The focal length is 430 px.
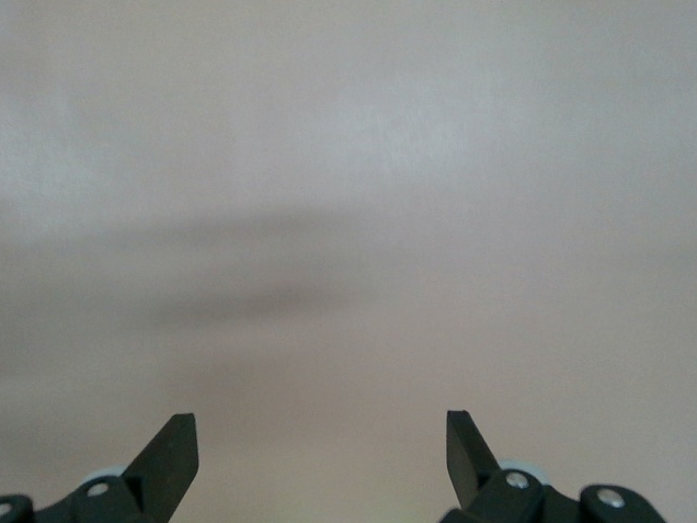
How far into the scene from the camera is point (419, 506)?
2.216 ft

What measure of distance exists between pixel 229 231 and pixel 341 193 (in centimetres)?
16.0

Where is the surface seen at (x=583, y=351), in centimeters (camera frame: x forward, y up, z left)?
(62.0, -13.3, -34.8)

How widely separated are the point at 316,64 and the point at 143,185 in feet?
0.90

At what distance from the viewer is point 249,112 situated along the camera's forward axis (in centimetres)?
54.1

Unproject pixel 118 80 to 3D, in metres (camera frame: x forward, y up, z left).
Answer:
(0.529, 0.227, 0.288)

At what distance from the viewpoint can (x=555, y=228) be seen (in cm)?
58.0

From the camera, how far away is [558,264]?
591mm

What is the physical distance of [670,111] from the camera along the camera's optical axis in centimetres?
54.5

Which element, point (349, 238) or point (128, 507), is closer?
point (128, 507)

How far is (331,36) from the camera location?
522mm

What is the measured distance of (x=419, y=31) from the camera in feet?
1.71

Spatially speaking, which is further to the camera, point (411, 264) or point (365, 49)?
point (411, 264)

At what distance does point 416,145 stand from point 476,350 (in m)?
0.30

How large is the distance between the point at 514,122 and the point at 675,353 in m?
0.42

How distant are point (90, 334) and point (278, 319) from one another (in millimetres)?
271

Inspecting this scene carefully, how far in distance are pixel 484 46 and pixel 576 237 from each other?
282 millimetres

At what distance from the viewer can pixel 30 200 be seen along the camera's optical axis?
0.56 metres

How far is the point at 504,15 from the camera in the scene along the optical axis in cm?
51.8

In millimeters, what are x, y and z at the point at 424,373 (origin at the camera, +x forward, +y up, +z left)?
(625, -165, -113)

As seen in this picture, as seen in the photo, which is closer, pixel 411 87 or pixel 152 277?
pixel 411 87

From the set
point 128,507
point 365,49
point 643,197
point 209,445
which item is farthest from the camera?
point 209,445

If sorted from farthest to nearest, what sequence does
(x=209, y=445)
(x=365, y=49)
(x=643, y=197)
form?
(x=209, y=445) → (x=643, y=197) → (x=365, y=49)
